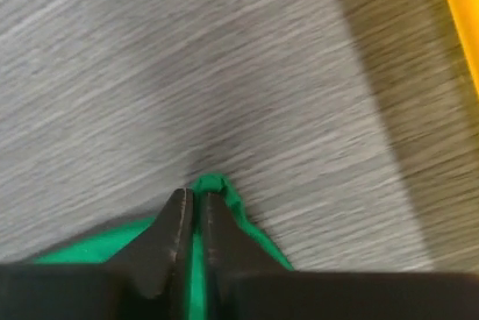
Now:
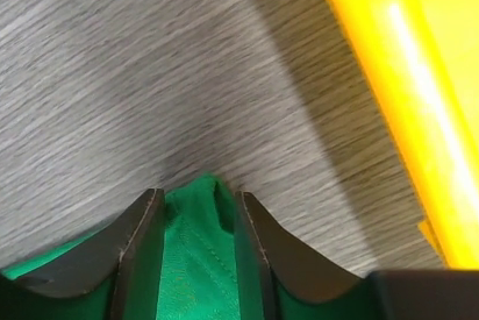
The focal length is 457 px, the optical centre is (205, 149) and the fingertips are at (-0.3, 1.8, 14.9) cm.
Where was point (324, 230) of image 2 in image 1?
[380, 228]
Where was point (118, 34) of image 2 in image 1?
[182, 7]
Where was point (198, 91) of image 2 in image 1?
[261, 73]
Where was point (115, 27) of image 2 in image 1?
[181, 0]
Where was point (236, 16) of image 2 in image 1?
out of view
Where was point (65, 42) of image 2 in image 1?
[127, 13]
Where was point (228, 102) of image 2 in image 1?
[292, 87]
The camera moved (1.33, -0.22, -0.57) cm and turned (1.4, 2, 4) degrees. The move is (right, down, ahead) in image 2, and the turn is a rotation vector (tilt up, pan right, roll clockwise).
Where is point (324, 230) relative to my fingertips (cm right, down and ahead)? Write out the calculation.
Same point in image 1: (380, 228)
Lens distortion: small
Without the rotation = (380, 228) rotated by (-1.4, -2, -4) degrees = (368, 227)
Parallax in x = 368 − 324 = 44 px
Pixels from centre = 368 − 205 = 163 px
Depth = (focal length × move right − pixels from centre × move ahead) / parallax = (457 × 1.33 − 163 × (-0.57)) / 44 = (607.81 − (-92.91)) / 44 = 700.72 / 44 = 15.9 cm
Right of the camera = (x − centre x) × depth / focal length = (324 − 205) × 15.9 / 457 = 4.1 cm
Down from the camera = (y − centre y) × depth / focal length = (230 − 149) × 15.9 / 457 = 2.8 cm
Offset = (right, down, depth) − fingertips = (4.1, 2.8, 15.9) − (-0.3, 1.8, 14.9) = (4.4, 1.0, 1.0) cm
Between the fingers? maybe
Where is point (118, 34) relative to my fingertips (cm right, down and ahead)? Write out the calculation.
Same point in image 1: (182, 7)
Lens distortion: small
Without the rotation = (182, 7) rotated by (-1.4, -2, -4) degrees = (157, 21)
Parallax in x = 157 − 118 = 39 px
Pixels from centre = 157 − 205 = -48 px
Depth = (focal length × move right − pixels from centre × move ahead) / parallax = (457 × 1.33 − (-48) × (-0.57)) / 39 = (607.81 − 27.36) / 39 = 580.45 / 39 = 14.9 cm
Right of the camera = (x − centre x) × depth / focal length = (118 − 205) × 14.9 / 457 = -2.8 cm
Down from the camera = (y − centre y) × depth / focal length = (34 − 149) × 14.9 / 457 = -3.7 cm
Offset = (right, down, depth) − fingertips = (-2.8, -3.7, 14.9) − (-0.3, 1.8, 14.9) = (-2.5, -5.5, 0.0) cm
Between the fingers? no
